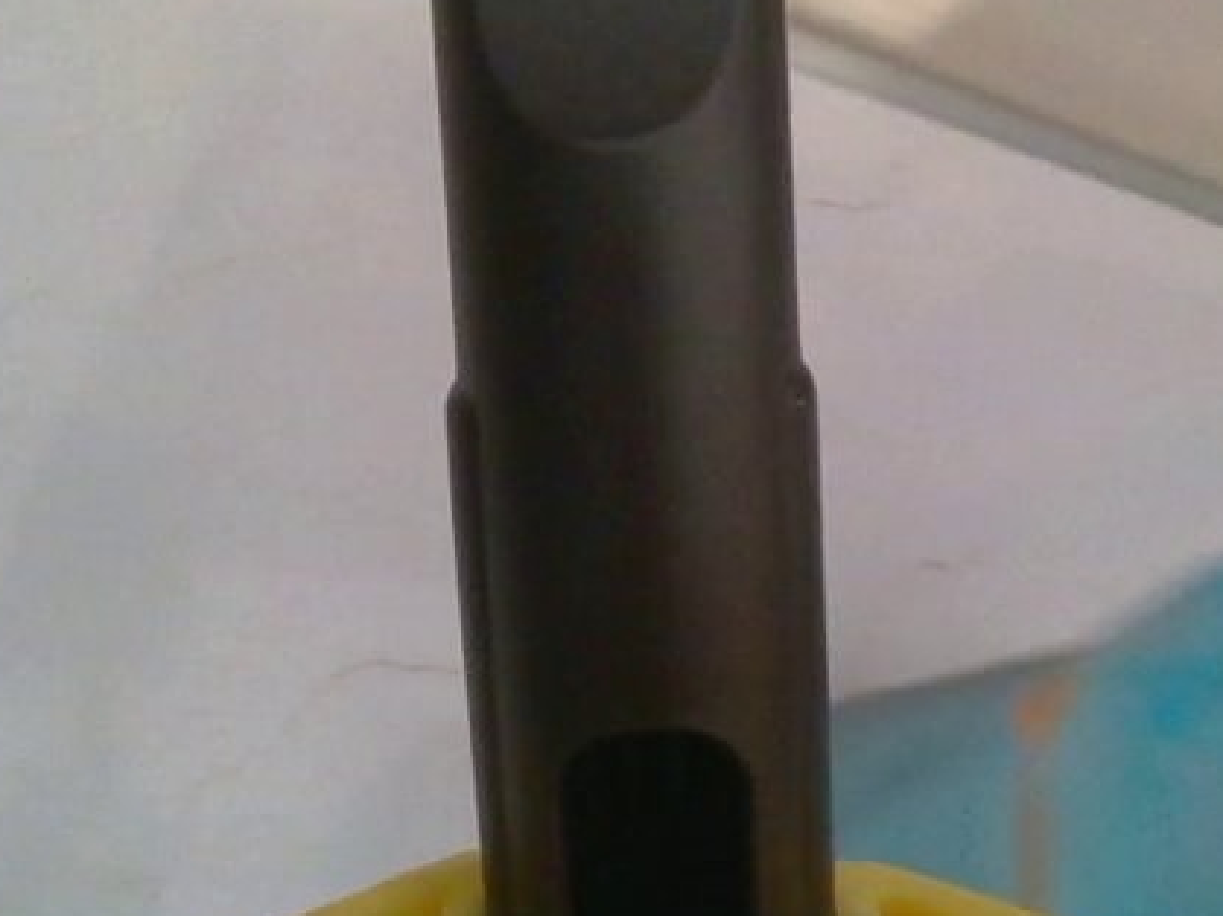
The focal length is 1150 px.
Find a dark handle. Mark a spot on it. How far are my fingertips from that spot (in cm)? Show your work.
Where the fingertips would meet: at (677, 912), depth ≈ 9.4 cm
Dark handle: at (626, 517), depth ≈ 6.0 cm
Forward = object depth − fingertip depth = 6.0 − 9.4 = -3.4 cm
Right of the fingertips ≈ -0.3 cm
Down from the fingertips ≈ -3.3 cm
Total distance = √(forward² + right² + down²) = √((-3.4)² + (-0.3)² + (-3.3)²) = 4.7 cm
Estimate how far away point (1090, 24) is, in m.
0.559
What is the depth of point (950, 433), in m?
0.528
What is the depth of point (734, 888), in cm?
6.4
